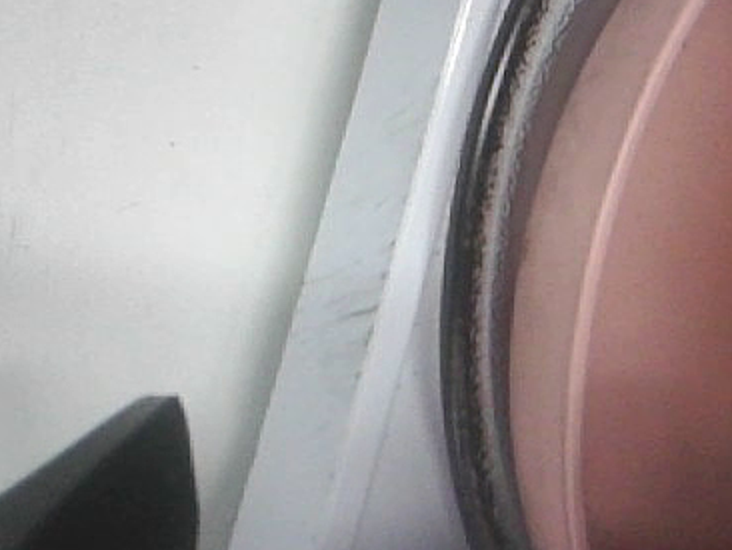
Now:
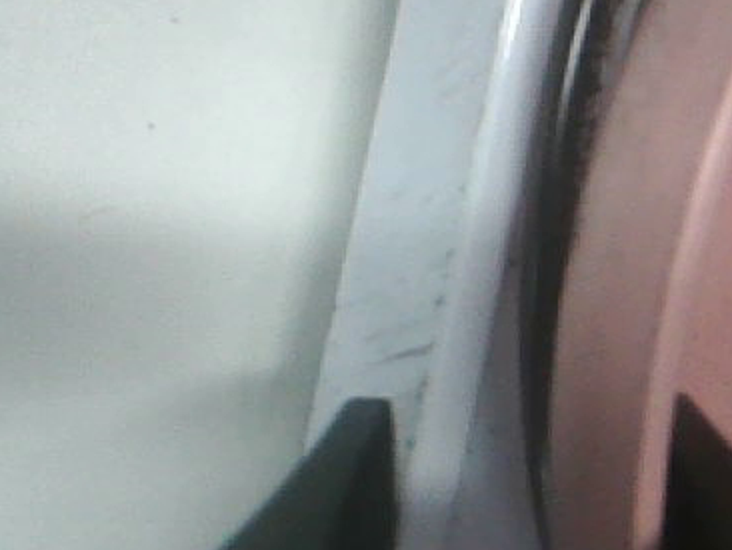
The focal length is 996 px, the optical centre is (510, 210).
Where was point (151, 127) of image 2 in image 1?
[172, 146]
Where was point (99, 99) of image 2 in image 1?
[135, 124]
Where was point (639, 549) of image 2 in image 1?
moved
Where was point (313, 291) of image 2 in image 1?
[288, 279]
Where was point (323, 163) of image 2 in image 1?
[300, 179]
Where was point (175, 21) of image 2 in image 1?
[195, 67]
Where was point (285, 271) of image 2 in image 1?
[267, 262]
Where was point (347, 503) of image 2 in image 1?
on the gripper
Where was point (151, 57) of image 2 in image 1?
[175, 93]
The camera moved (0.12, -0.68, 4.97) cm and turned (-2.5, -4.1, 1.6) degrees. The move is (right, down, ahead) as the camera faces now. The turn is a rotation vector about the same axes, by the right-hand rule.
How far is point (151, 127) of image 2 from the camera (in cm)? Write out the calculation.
Match in image 1: (172, 146)
Lens distortion: small
With the camera's turn undone = (172, 146) rotated by (2.5, 4.1, -1.6) degrees = (246, 112)
Disparity in x = 246 − 151 = 95 px
Pixels from centre = 246 − 510 = -264 px
Depth = (focal length × move right − pixels from centre × move ahead) ÷ disparity = (996 × 0.12 − (-264) × 4.97) ÷ 95 = (119.52 − (-1312.08)) ÷ 95 = 1431.6 ÷ 95 = 15.1 cm
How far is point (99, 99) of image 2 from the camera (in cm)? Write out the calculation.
Match in image 1: (135, 124)
Lens distortion: small
With the camera's turn undone = (135, 124) rotated by (2.5, 4.1, -1.6) degrees = (210, 92)
Disparity in x = 210 − 99 = 111 px
Pixels from centre = 210 − 510 = -300 px
Depth = (focal length × move right − pixels from centre × move ahead) ÷ disparity = (996 × 0.12 − (-300) × 4.97) ÷ 111 = (119.52 − (-1491)) ÷ 111 = 1610.52 ÷ 111 = 14.5 cm
